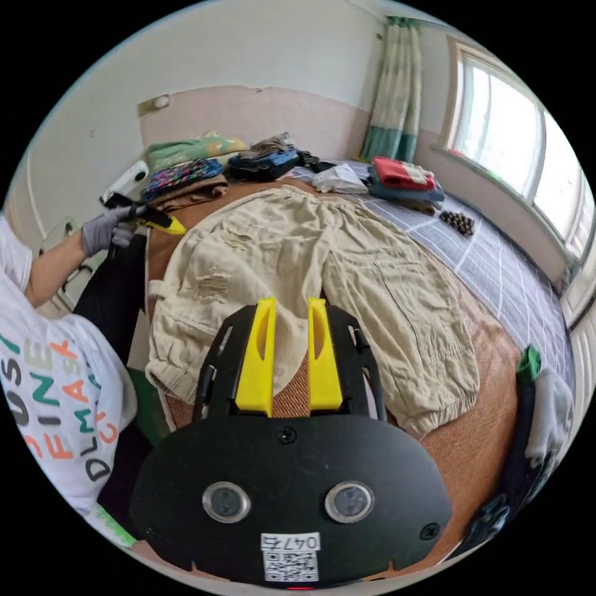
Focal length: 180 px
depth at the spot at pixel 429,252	49 cm
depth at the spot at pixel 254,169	72 cm
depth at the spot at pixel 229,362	7 cm
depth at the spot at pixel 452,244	57 cm
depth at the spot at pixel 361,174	105 cm
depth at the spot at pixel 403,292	35 cm
